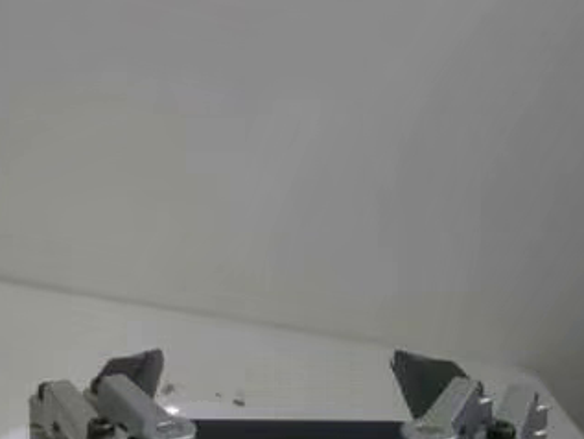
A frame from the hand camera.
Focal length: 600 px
What distance is point (104, 325) from the camera at? Give it in cm. No need to be exact. Use a full sentence. Point (104, 325) has a depth from the camera of 55 cm.
I want to know how far point (548, 47) is from the camera. Give it in cm. No need to be exact. Use a full sentence. The camera's distance to point (548, 47) comes out to 55 cm.
How far back from the lens is point (371, 111)? Give it in cm. No need to be exact. Use a full sentence. The photo places point (371, 111) at a depth of 57 cm.
For this image, determine the depth of point (444, 157). Give it in cm. No need to be exact. Use a full sentence. Point (444, 157) sits 58 cm from the camera.
Between point (548, 47) and point (39, 28), how far is it? Give it in cm. No need to be exact. Use a full sentence. Measured in 3D, the distance from point (39, 28) to point (548, 47) is 47 cm.
